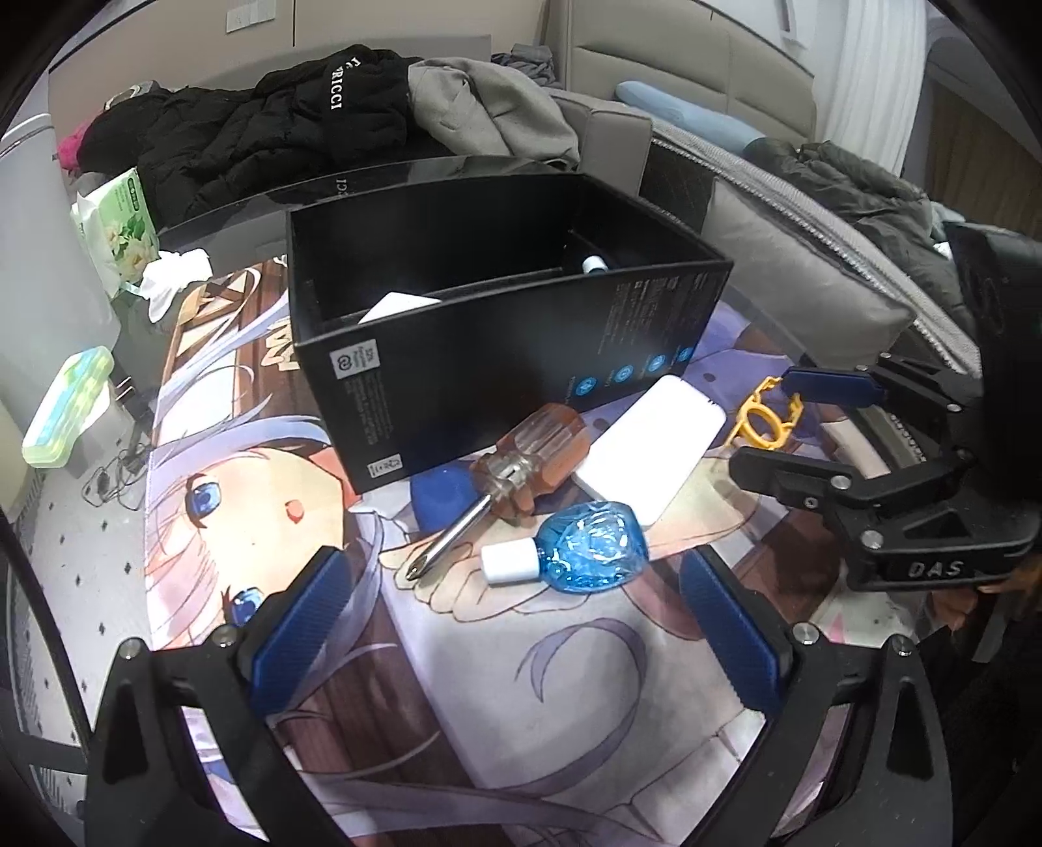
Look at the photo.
What width must the gripper clear to close on the white cap seen at [508, 559], in millimeters? No need to be exact. Say it as you would aloud.
Answer:
eighteen millimetres
Which one's nearer, the white cap seen at [508, 559] or the white case?
Answer:
the white cap
In the actual world, the white cap seen at [508, 559] is how far from the white case seen at [638, 466], in millimeters? No need to be exact. Say it as you would aloud.
Answer:
seventy millimetres
What's the range from the camera to the black box, in millimeters? No need to be exact. Say it as you would aloud.
Answer:
one hundred twenty-one millimetres
